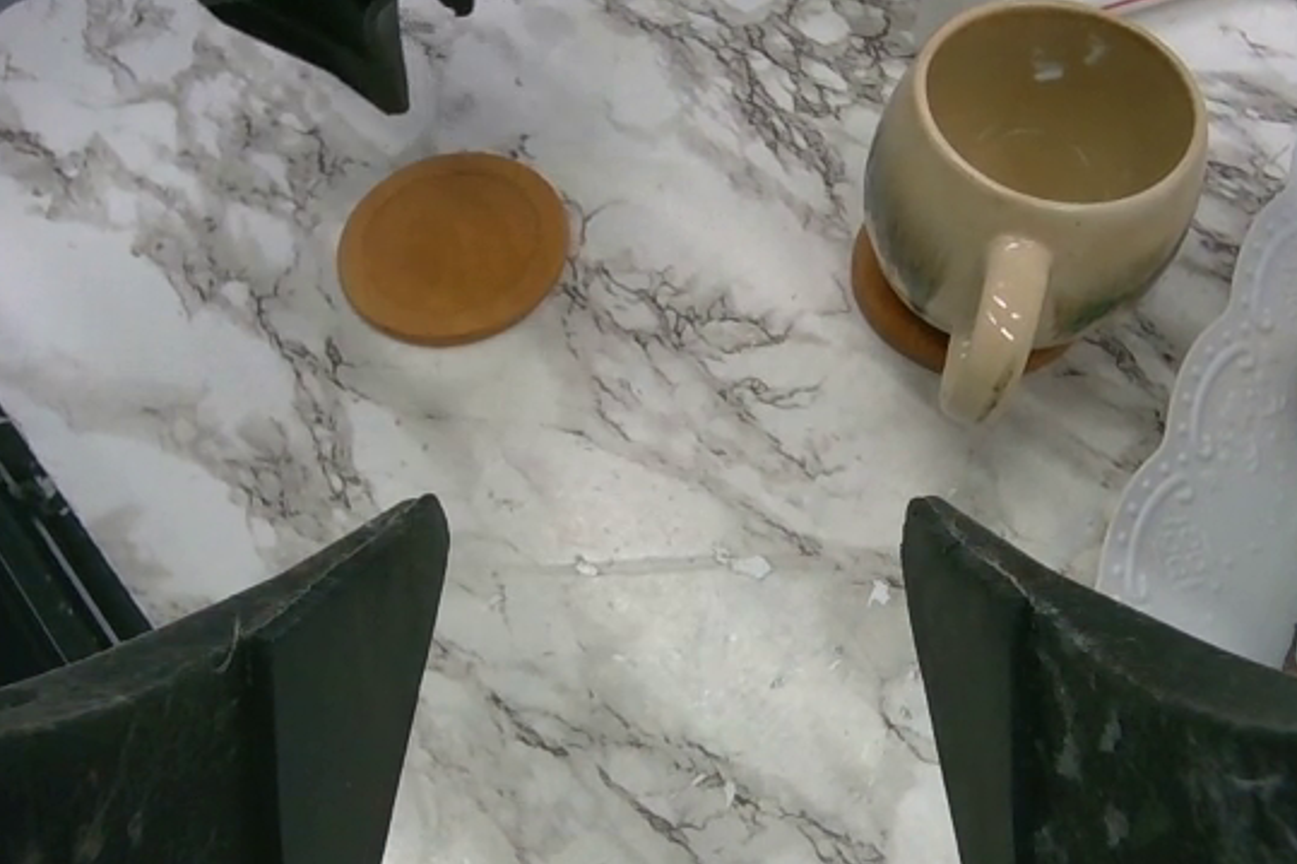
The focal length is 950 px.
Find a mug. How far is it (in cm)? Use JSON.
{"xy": [1038, 152], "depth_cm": 32.3}
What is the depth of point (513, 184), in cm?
38.1
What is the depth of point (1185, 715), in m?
0.065
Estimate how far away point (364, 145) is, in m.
0.400
